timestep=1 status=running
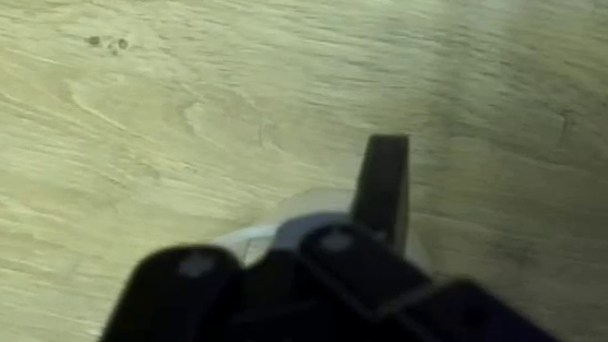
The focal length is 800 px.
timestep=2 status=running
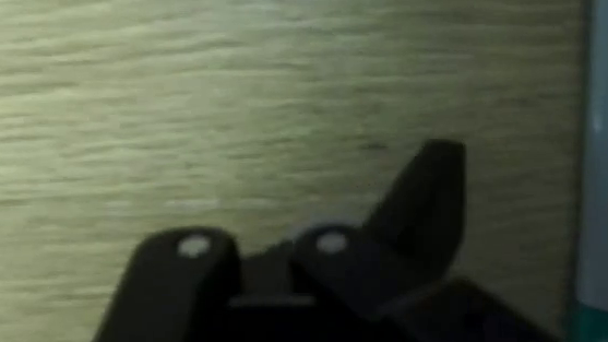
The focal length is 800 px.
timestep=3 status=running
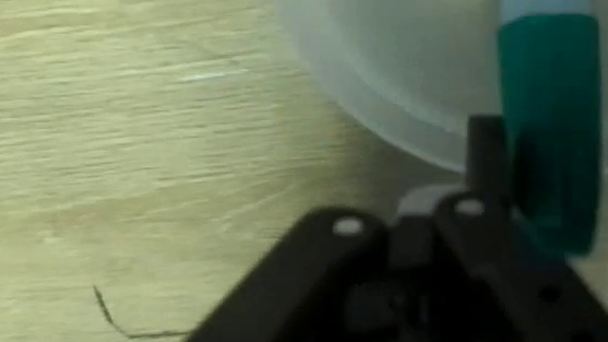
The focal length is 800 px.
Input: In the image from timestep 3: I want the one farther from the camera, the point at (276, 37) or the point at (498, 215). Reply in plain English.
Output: The point at (276, 37) is farther.
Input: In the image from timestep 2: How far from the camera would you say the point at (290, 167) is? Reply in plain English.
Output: Its depth is about 16.1 cm.
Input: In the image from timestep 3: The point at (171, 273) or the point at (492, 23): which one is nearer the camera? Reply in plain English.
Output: Going with the point at (492, 23).
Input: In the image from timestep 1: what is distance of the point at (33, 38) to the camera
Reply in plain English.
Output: 35.7 cm from the camera.
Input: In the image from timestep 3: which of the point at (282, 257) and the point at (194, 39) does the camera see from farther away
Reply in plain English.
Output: Probably the point at (194, 39).
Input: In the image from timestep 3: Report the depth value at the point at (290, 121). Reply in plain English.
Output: Depth: 26.0 cm.
